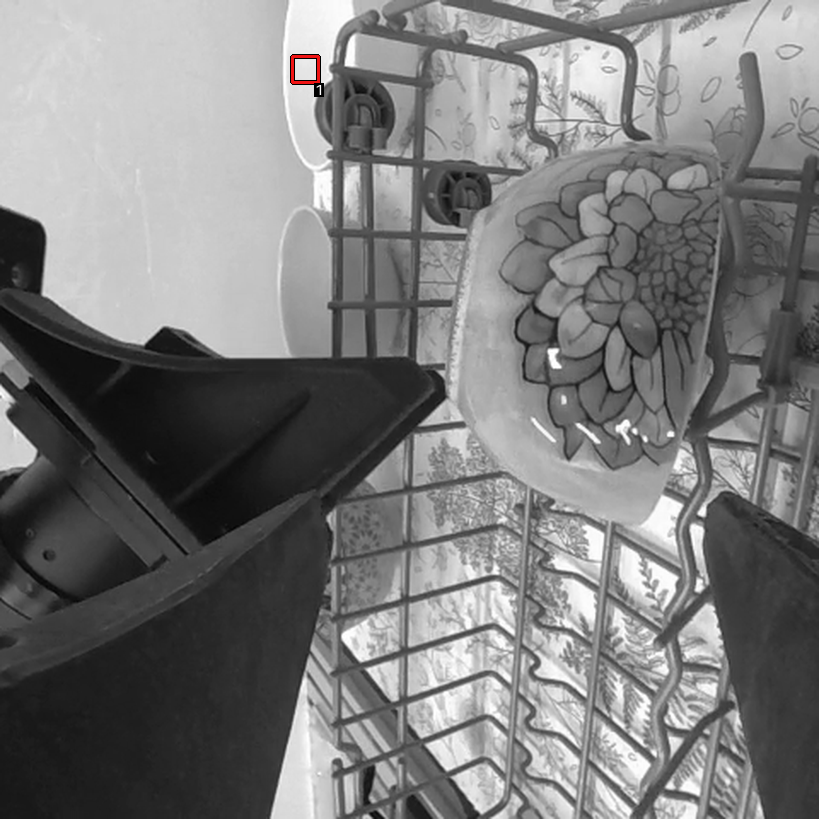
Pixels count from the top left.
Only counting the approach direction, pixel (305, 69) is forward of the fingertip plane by 36 cm.
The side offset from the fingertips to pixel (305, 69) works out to 13 cm left.
